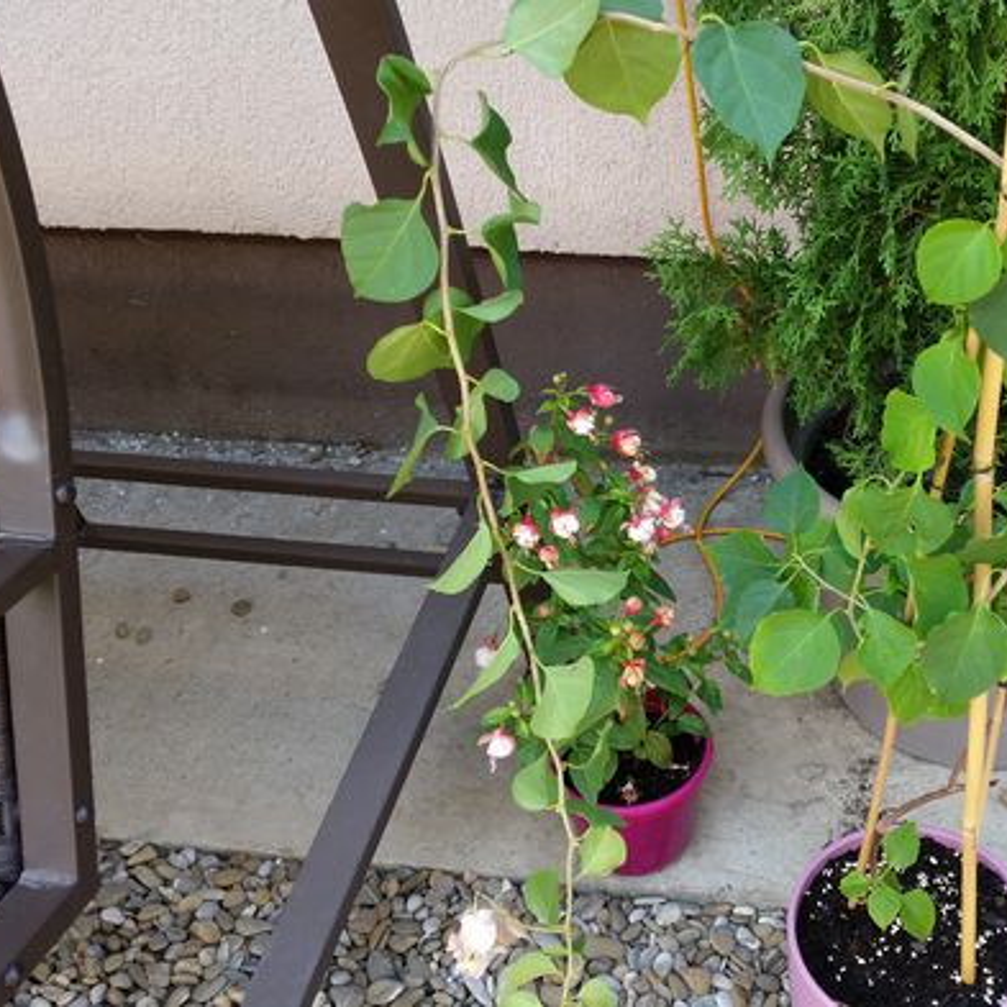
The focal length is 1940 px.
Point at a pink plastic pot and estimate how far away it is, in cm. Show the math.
Location: (662, 823)
Endpoints: (623, 872), (716, 746)
Size in pixels = √((716 − 623)² + (872 − 746)²) = 157 px
Actual size ≈ 13.7 cm
Depth = focal length × actual size ÷ size in pixels = 1940 × 13.7 ÷ 157 = 169.3 cm
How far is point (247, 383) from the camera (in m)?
2.308
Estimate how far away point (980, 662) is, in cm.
128.6
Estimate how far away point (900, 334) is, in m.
1.683
